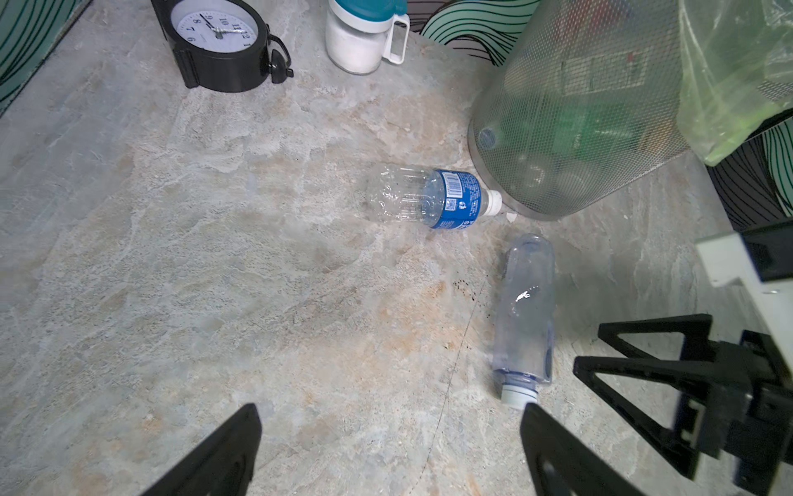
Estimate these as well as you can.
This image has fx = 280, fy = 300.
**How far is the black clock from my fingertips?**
15.9 inches

